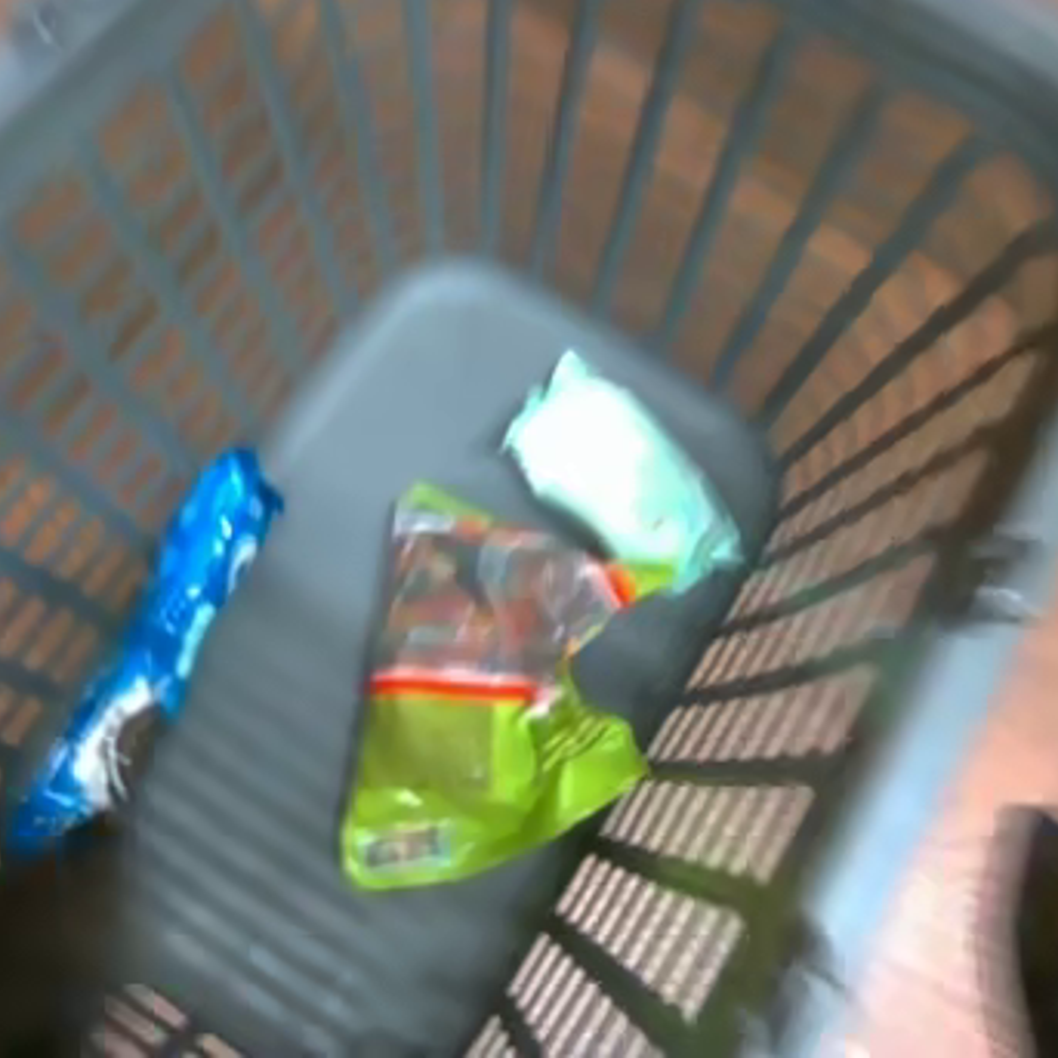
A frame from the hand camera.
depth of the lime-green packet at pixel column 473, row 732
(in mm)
429 millimetres.
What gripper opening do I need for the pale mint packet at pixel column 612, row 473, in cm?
Just about 6.1 centimetres.
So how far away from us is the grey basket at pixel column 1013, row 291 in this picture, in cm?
It's about 31.0 centimetres away.
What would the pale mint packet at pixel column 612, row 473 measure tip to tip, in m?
Somewhere around 0.119 metres.
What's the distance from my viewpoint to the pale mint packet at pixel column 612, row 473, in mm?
I'd say 462 millimetres.
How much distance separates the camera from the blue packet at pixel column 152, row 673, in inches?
It's about 16.2 inches away.
